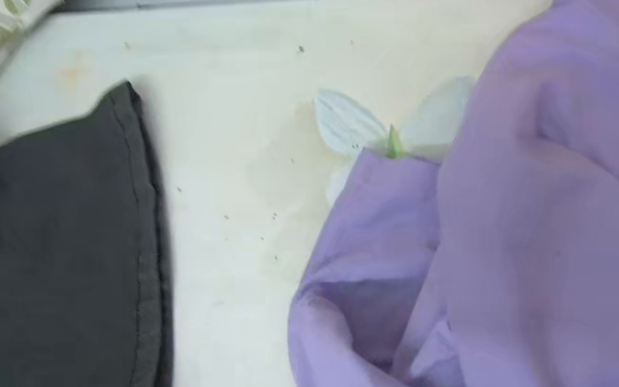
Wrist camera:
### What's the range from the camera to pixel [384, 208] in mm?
It's about 266 millimetres away.

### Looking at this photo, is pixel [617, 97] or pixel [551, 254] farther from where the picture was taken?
That's pixel [617, 97].

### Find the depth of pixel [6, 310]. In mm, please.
Pixel [6, 310] sits about 316 millimetres away.

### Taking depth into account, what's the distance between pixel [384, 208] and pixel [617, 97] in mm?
About 137 millimetres apart.

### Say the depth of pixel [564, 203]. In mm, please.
Maybe 201 millimetres.

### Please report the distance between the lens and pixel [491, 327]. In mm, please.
I'd say 188 millimetres.

